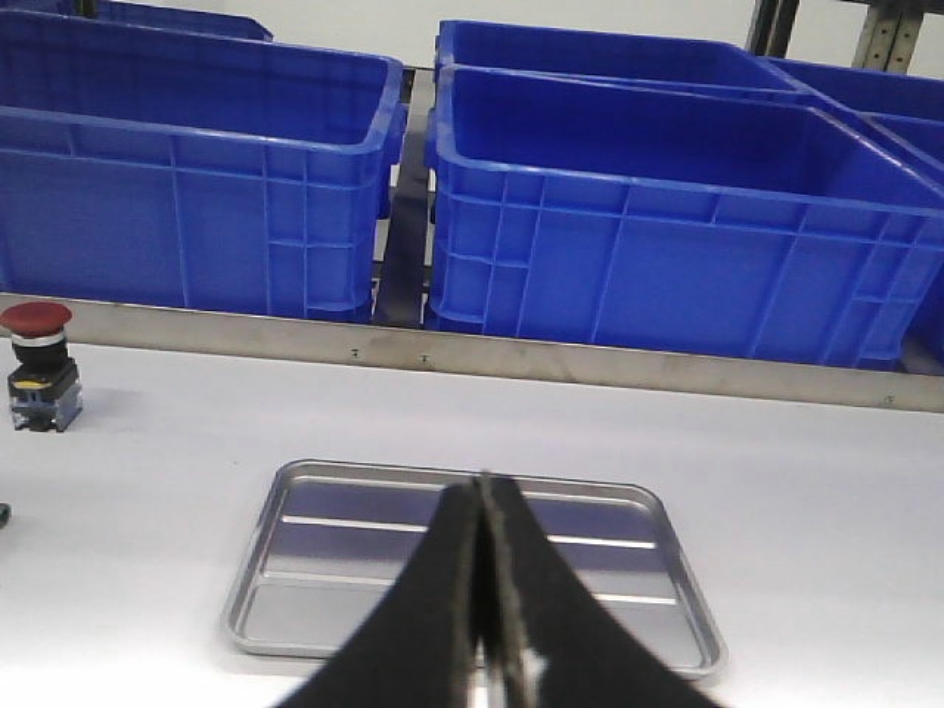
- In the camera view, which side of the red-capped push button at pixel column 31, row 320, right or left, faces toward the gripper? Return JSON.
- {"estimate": "right"}
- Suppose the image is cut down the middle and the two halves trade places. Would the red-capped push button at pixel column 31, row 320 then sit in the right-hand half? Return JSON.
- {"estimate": "yes"}
